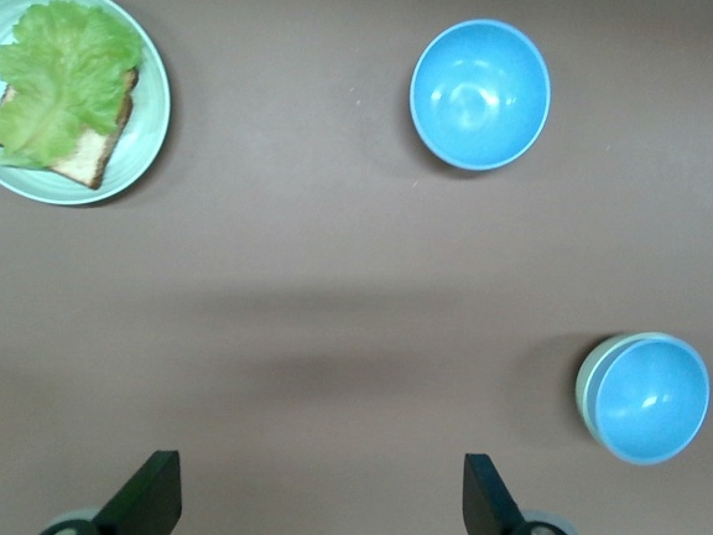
What's the straight distance from the green bowl at pixel (586, 395) over to point (341, 157)?
Answer:
Somewhere around 36.4 cm.
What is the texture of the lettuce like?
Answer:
The lettuce is ruffled and crinkly.
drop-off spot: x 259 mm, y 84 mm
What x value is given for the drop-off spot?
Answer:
The x value for the drop-off spot is 259 mm.
camera to the green bowl at pixel (586, 395) distance pls
Answer:
51.1 cm or so.
How far does point (341, 157) lie from the point of view of this shot?
Answer:
Estimated at 49.8 cm.
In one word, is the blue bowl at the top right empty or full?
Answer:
Empty
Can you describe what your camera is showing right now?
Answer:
I see a grey-brown surface with a plate of bread topped with lettuce at the upper left, a blue bowl at the upper right, and another blue bowl stacked in a pale green one at the lower right, with my two dark gripper fingers at the bottom edge.
What's the depth to point (360, 99)?
Answer:
Depth: 49.3 cm.
